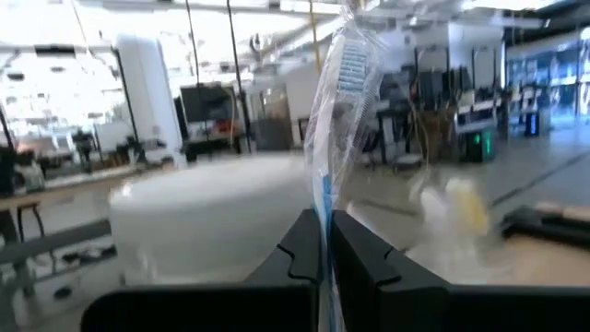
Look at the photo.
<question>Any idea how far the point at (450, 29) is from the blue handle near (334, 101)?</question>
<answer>approximately 5.44 m</answer>
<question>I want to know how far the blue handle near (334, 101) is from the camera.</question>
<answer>approximately 0.12 m</answer>
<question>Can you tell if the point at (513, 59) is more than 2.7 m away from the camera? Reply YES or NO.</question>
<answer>YES</answer>
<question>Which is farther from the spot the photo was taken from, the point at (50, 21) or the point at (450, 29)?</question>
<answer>the point at (450, 29)</answer>
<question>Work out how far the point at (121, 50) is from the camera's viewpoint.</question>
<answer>approximately 3.47 m</answer>
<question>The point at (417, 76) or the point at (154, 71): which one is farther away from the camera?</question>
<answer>the point at (417, 76)</answer>
